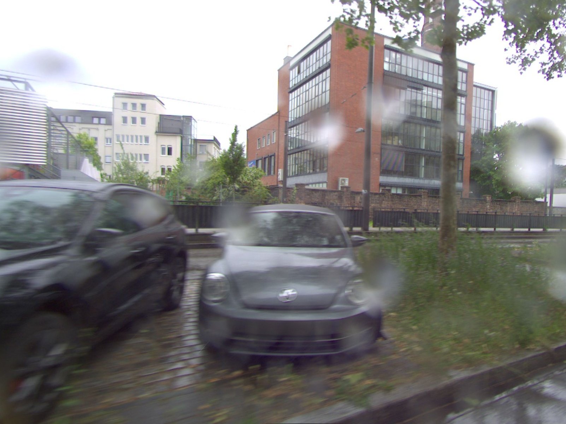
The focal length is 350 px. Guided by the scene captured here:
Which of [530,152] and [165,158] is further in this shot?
[165,158]

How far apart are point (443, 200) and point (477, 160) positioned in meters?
42.6

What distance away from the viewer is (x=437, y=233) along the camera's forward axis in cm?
629

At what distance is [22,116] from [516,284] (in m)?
25.0

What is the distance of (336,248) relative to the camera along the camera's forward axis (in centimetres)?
368

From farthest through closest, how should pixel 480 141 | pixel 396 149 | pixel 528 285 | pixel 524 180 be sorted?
pixel 480 141 → pixel 524 180 → pixel 396 149 → pixel 528 285

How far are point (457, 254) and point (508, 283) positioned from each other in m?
1.52

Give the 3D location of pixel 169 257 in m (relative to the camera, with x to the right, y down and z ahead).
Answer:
(-1.59, 0.62, 5.04)

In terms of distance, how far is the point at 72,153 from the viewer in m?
49.5

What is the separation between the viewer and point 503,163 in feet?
129

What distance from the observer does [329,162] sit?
32604mm

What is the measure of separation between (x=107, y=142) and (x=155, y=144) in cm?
988

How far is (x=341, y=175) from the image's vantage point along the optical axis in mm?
32104

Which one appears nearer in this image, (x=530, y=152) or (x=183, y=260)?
(x=183, y=260)

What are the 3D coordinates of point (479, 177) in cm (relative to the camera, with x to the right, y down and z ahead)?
(2472, -423, 4220)

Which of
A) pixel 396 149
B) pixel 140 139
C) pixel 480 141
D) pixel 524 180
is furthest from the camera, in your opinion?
pixel 140 139

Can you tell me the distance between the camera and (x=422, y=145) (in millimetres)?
36863

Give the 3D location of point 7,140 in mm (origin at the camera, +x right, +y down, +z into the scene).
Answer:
(-15330, -3852, 20690)

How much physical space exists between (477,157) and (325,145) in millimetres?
22042

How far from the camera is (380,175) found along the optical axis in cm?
3467

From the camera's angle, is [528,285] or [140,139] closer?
[528,285]

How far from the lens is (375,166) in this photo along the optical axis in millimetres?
34415

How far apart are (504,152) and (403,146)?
1436 cm
